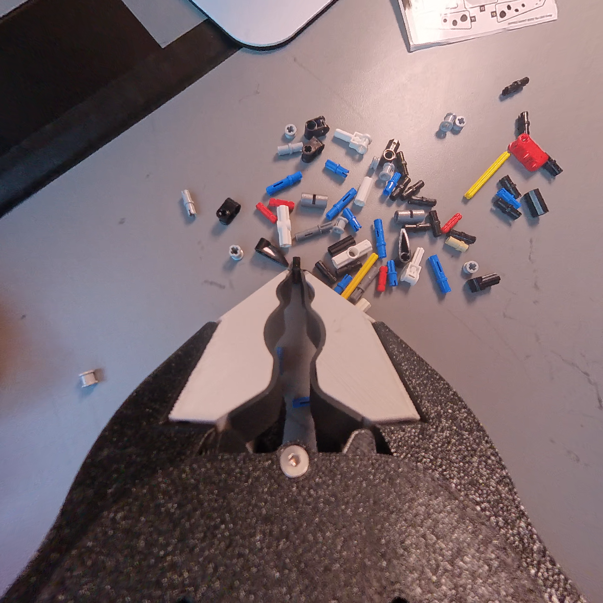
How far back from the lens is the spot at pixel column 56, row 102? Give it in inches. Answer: Approx. 6.4 in
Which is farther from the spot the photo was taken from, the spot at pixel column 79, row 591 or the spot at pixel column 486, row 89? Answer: The spot at pixel column 486, row 89
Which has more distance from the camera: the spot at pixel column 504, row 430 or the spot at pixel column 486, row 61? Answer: The spot at pixel column 486, row 61
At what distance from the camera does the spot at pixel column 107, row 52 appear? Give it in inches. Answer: Approx. 6.6 in
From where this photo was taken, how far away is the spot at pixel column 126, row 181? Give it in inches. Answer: Approx. 6.3 in
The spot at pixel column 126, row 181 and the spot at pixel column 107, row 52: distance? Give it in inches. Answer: Approx. 3.6 in
